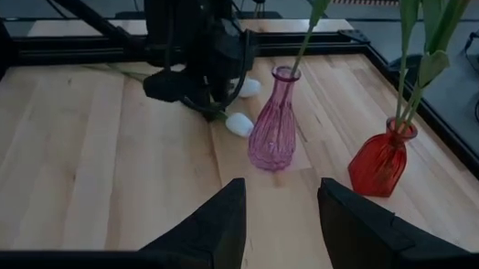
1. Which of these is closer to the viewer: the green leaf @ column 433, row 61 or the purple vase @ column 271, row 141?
the green leaf
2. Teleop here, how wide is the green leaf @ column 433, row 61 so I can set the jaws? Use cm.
roughly 1.8 cm
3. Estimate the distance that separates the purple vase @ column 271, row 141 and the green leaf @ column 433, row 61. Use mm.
roughly 213 mm
